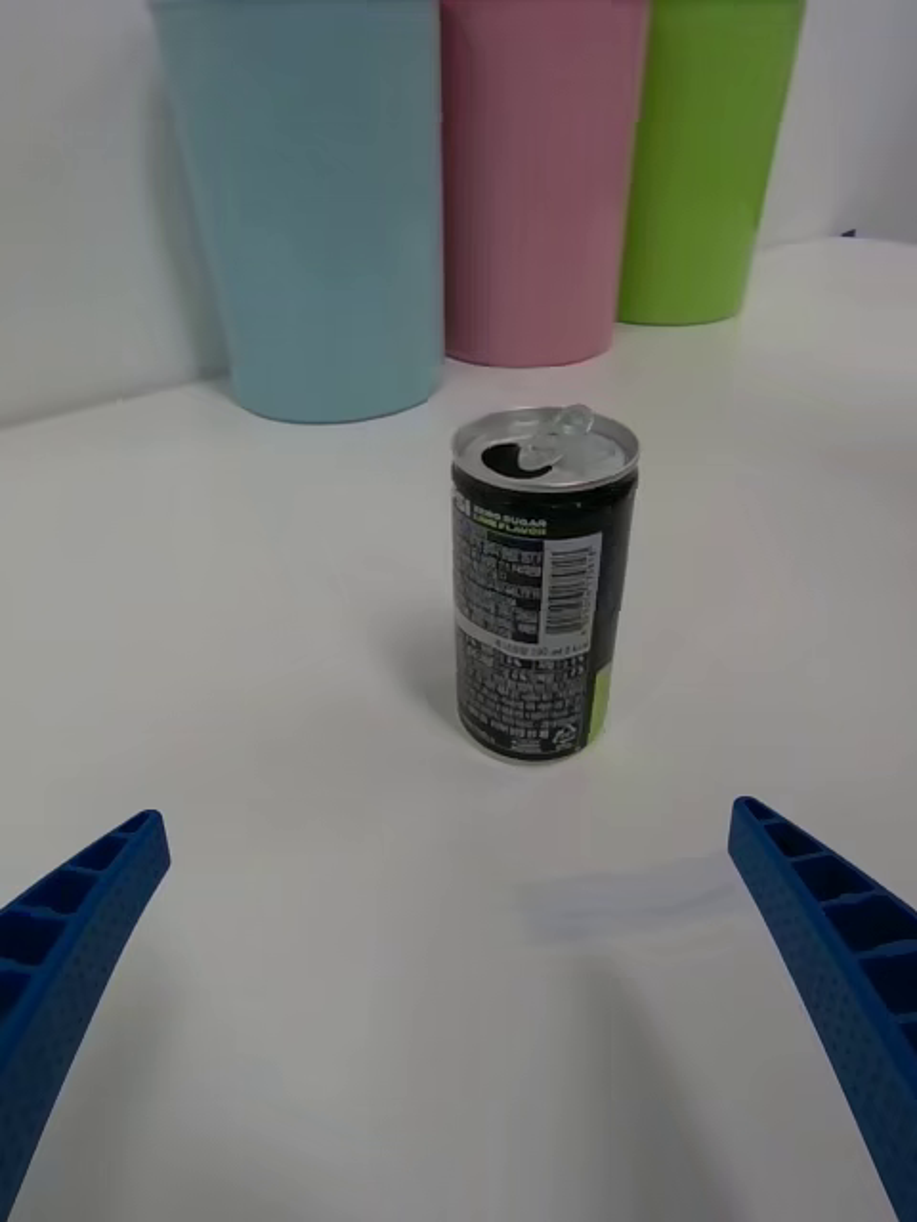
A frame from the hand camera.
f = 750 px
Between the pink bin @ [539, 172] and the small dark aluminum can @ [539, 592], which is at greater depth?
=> The pink bin, I'd say.
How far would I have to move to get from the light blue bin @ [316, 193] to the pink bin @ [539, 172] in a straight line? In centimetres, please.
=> Just about 16.4 cm.
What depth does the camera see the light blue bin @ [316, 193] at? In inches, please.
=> The depth is 16.2 in.
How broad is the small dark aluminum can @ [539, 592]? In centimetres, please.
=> My estimate is 5.0 cm.
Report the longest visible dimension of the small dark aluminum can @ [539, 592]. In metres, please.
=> Approximately 0.112 m.
